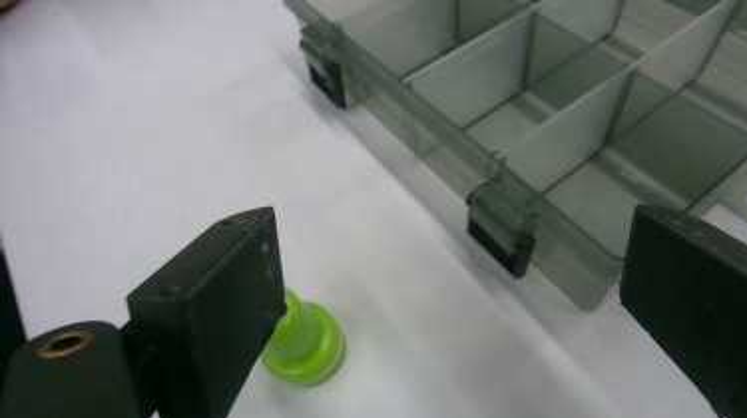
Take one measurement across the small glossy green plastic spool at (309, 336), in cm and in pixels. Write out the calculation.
Physical size ~ 2.5 cm
Edge pixels: (293, 381), (321, 306)
Size in pixels = sqrt((321 - 293)**2 + (381 - 306)**2) = 80 px
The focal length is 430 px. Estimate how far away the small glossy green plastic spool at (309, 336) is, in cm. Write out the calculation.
Distance = focal length * physical size / size in pixels = 430 * 2.5 / 80 = 13.4 cm
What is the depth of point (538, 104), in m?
0.20
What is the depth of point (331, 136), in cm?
20.4
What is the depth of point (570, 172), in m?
0.18
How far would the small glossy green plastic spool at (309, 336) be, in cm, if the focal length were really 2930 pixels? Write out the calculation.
Distance = focal length * physical size / size in pixels = 2930 * 2.5 / 80 = 91.6 cm
